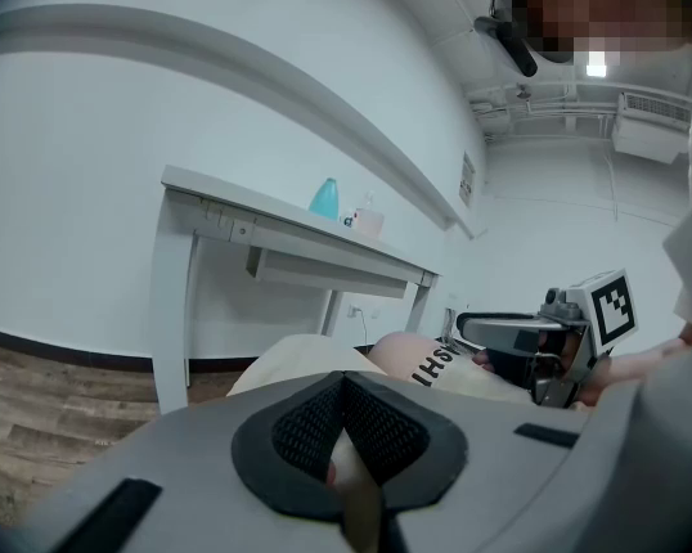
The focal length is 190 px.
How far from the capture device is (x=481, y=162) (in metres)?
2.195

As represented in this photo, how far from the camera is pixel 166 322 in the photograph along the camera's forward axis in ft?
0.692

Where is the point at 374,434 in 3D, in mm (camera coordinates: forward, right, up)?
(77, 14, -75)

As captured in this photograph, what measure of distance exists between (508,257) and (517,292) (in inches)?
18.00

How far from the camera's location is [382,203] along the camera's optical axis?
1318 millimetres

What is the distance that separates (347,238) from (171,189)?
288 millimetres

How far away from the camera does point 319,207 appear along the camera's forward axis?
0.467 m

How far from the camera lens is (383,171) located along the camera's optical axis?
4.145 ft

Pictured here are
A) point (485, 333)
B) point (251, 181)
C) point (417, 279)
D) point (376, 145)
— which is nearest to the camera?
point (485, 333)

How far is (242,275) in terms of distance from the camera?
83.3cm

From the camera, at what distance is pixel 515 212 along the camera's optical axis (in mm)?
2068

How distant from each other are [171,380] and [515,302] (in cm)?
295.3

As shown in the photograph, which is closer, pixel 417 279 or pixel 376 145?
pixel 417 279

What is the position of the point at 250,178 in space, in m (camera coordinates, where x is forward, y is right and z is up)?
(0.759, -0.424, 0.441)

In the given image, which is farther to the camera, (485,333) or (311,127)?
(311,127)

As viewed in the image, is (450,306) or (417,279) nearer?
(417,279)

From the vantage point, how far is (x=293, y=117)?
0.802m

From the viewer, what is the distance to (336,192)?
1.603 feet

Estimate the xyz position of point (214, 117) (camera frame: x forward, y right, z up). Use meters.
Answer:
(0.588, -0.552, 0.677)

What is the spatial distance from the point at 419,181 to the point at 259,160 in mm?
1219

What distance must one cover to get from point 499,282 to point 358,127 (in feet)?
7.891

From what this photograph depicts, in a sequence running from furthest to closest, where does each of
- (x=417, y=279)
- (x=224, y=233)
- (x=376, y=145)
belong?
(x=376, y=145) > (x=417, y=279) > (x=224, y=233)

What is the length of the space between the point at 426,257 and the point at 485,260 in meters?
1.122
